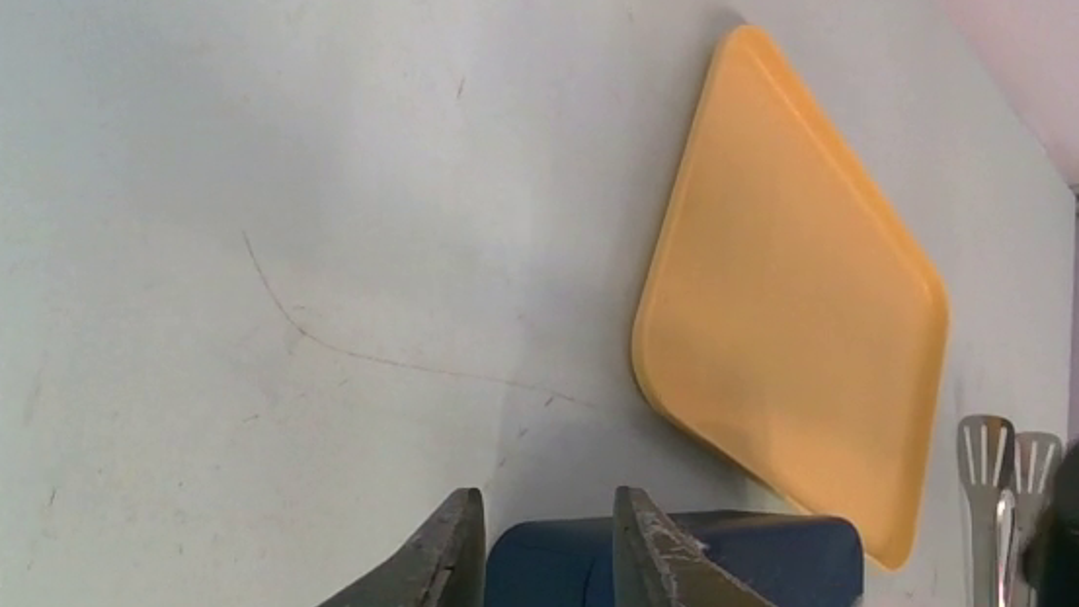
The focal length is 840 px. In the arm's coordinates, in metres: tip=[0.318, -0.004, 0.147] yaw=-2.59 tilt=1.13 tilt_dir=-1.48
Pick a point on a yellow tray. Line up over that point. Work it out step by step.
Yellow tray: pixel (789, 340)
Where the gripper would land: (226, 482)
Offset right in the picture ≈ 0.319 m
Offset up in the picture ≈ 0.072 m
Picture right, in the arm's axes = (cos(yaw), sin(yaw)) = (cos(-2.59), sin(-2.59)) = (-0.852, -0.524)
Picture up, in the arm's axes = (-sin(yaw), cos(yaw)) = (0.524, -0.852)
Move = offset right × picture right + offset up × picture up = 0.319 × (-0.852, -0.524) + 0.072 × (0.524, -0.852) = (-0.234, -0.228) m
New position = tip + move = (0.318, -0.004) + (-0.234, -0.228) = (0.084, -0.232) m
Length of the move = √((-0.234)² + (-0.228)²) = 0.327 m
Already lined up (within 0.02 m)? 0.327 ≥ 0.02, so no
